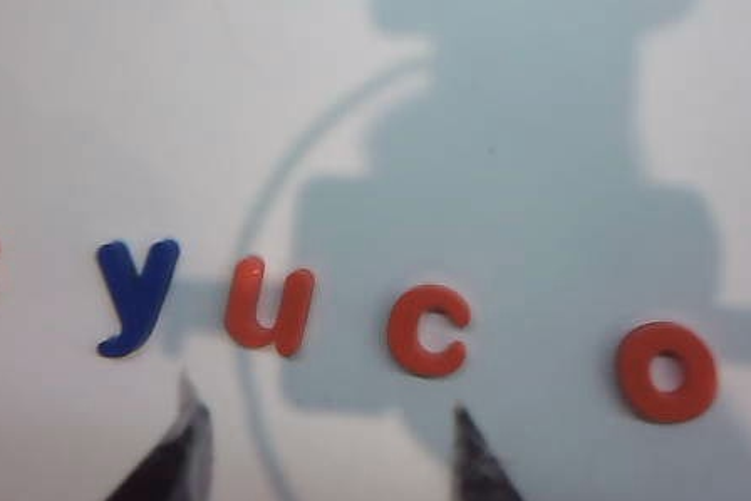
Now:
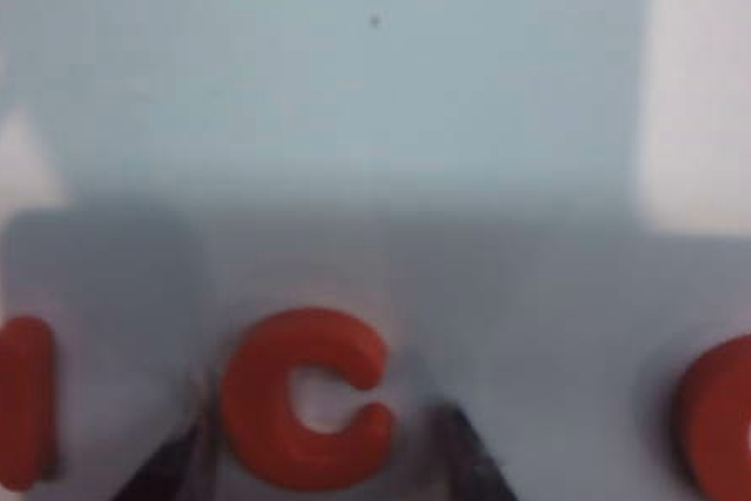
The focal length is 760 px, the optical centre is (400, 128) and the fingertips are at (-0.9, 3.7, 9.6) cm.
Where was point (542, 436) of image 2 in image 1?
[544, 369]
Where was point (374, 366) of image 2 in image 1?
[464, 318]
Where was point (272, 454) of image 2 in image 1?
[409, 354]
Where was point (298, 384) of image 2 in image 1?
[425, 321]
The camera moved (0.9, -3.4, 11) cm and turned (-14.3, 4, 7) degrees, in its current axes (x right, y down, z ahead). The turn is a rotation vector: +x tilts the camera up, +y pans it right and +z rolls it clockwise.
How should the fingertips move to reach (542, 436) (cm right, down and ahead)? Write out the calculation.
Same point in image 1: (544, 369)
Lens distortion: small
Without the rotation = (544, 369) rotated by (14.3, -4, -7) degrees = (500, 156)
Parallax in y = 156 - 436 = -280 px
Pixels from centre = 156 - 128 = 28 px
Depth = (focal length * move down - pixels from centre * move ahead) / parallax = (760 * (-3.4) - 28 * 11) / (-280) = (-2584 - 308) / (-280) = -2892 / (-280) = 10.3 cm
Right of the camera = (x - centre x) * depth / focal length = (542 - 400) * 10.3 / 760 = 1.9 cm
Down from the camera = (y - centre y) * depth / focal length = (436 - 128) * 10.3 / 760 = 4.2 cm
From the fingertips = (right, down, depth) - fingertips = (1.9, 4.2, 10.3) - (-0.9, 3.7, 9.6) = (2.8, 0.5, 0.7) cm
Is that point where the fingertips would close? maybe
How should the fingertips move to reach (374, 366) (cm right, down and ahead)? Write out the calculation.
Same point in image 1: (464, 318)
Lens distortion: small
Without the rotation = (464, 318) rotated by (14.3, -4, -7) degrees = (420, 119)
Parallax in y = 119 - 366 = -247 px
Pixels from centre = 119 - 128 = -9 px
Depth = (focal length * move down - pixels from centre * move ahead) / parallax = (760 * (-3.4) - (-9) * 11) / (-247) = (-2584 - (-99)) / (-247) = -2485 / (-247) = 10.1 cm
Right of the camera = (x - centre x) * depth / focal length = (374 - 400) * 10.1 / 760 = -0.3 cm
Down from the camera = (y - centre y) * depth / focal length = (366 - 128) * 10.1 / 760 = 3.2 cm
From the fingertips = (right, down, depth) - fingertips = (-0.3, 3.2, 10.1) - (-0.9, 3.7, 9.6) = (0.6, -0.5, 0.5) cm
Is that point where the fingertips would close? maybe
